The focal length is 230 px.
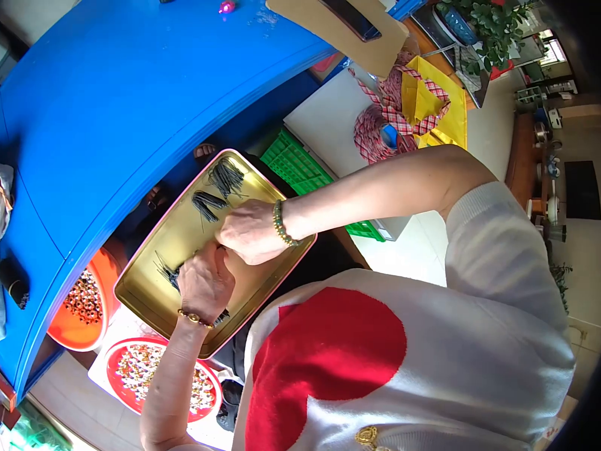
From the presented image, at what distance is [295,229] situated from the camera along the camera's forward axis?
0.239 metres

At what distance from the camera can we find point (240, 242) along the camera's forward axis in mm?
263

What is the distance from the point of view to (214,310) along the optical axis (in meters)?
0.242

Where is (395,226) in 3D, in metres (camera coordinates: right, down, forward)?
(0.265, 0.001, 0.601)

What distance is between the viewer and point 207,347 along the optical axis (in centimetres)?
33.6

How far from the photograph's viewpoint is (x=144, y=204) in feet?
2.202

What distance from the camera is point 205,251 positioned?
0.900 ft

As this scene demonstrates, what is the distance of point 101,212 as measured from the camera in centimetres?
23.9

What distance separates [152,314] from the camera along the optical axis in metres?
0.320

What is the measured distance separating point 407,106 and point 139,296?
0.861 metres

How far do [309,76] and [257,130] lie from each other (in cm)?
34.3

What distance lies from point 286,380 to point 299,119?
52.4cm

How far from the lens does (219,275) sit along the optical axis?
10.37 inches

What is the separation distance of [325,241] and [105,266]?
579 millimetres

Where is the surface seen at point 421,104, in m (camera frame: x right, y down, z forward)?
(0.368, -0.350, 0.545)

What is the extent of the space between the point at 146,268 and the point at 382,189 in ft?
1.192

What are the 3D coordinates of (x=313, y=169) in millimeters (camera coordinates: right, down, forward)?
(40, -161, 658)

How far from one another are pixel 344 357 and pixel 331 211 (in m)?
0.135
